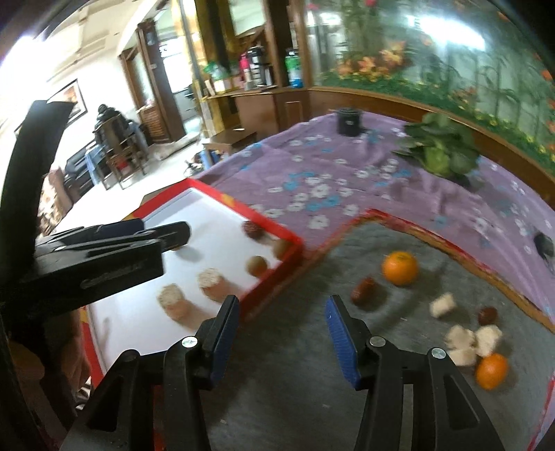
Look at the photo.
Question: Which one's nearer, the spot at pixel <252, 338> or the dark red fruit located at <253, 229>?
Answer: the spot at pixel <252, 338>

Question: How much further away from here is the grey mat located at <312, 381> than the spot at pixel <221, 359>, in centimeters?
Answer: 6.4 centimetres

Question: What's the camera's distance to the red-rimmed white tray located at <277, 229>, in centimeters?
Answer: 23.1 centimetres

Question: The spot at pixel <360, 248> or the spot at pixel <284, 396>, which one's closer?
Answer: the spot at pixel <284, 396>

